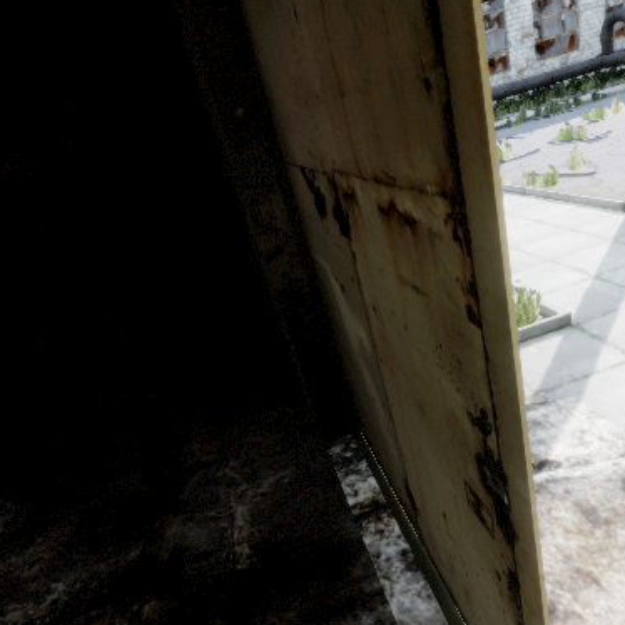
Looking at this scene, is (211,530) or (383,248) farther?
(211,530)

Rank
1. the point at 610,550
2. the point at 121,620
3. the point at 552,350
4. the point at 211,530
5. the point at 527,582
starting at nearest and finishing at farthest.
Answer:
1. the point at 527,582
2. the point at 610,550
3. the point at 121,620
4. the point at 211,530
5. the point at 552,350

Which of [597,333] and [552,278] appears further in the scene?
[552,278]

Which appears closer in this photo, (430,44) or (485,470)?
(430,44)

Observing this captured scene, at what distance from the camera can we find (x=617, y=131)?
15651mm

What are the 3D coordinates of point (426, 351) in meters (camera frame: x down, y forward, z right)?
(0.13, 1.62, 0.35)

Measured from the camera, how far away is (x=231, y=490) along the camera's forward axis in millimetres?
3929

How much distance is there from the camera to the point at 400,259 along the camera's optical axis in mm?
1606

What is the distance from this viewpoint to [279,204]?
360 cm

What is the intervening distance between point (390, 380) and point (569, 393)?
2.98 metres

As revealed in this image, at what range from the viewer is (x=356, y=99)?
1.56m

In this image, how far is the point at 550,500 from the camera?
319 centimetres

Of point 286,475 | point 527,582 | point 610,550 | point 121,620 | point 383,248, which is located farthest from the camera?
point 286,475

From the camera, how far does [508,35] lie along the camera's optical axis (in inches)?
1258

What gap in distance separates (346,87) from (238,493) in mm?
3068

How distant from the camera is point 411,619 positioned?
2.48 meters

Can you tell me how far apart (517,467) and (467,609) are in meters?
1.44

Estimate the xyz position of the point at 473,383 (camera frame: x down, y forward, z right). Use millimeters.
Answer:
(179, 1290, 401)

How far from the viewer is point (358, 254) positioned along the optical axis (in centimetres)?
217

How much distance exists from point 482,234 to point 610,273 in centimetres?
666

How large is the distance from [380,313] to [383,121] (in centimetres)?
86

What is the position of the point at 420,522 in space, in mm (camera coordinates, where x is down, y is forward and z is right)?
(1126, 2711, 580)

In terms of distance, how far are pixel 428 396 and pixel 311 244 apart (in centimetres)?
190
